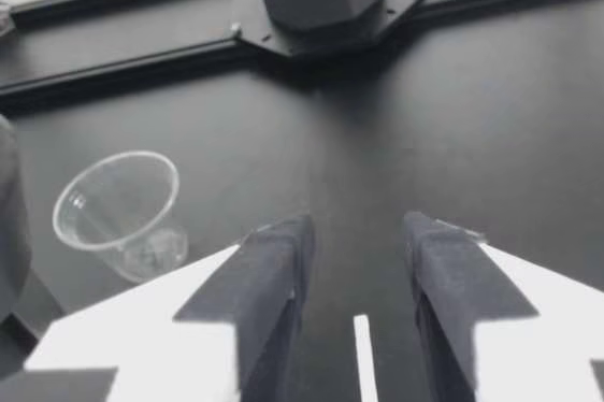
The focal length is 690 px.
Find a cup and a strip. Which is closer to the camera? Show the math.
Cup: at (117, 210), depth ~ 54.2 cm
Strip: at (367, 383), depth ~ 43.7 cm
Compare the depths: 43.7 < 54.2
Closer to the camera: strip
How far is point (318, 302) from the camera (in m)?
0.482
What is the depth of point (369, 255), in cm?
50.0
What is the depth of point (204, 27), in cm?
70.8
